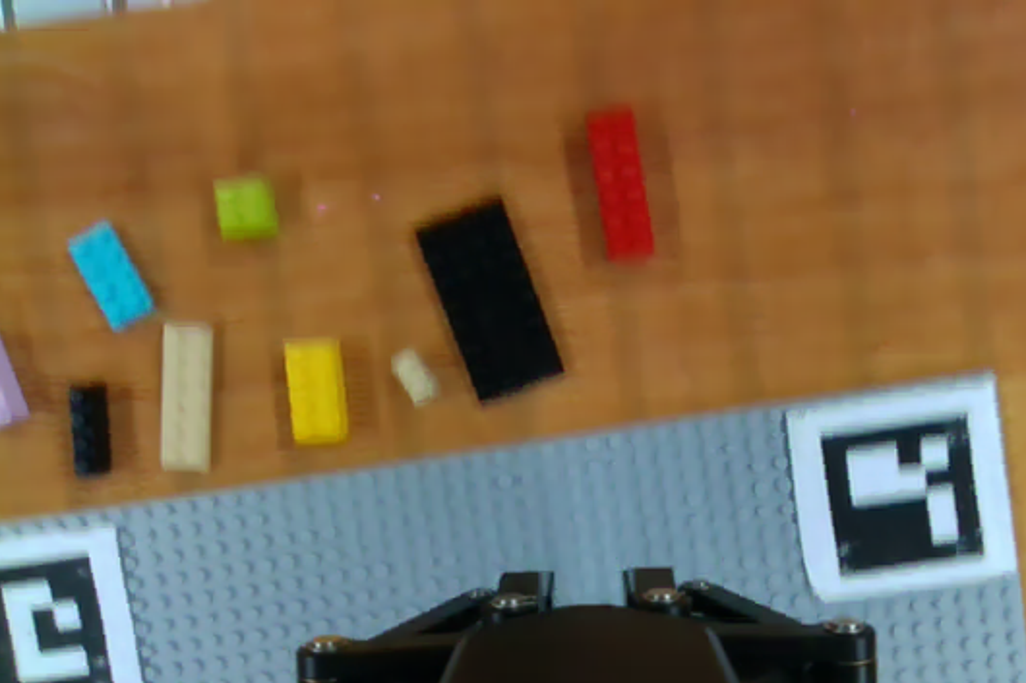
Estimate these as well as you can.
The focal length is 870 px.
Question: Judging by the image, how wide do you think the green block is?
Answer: 0.8 inches.

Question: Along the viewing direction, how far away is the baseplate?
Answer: 13.2 inches.

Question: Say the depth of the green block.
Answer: 12.9 inches.

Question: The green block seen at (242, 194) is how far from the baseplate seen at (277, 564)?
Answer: 5.5 inches.

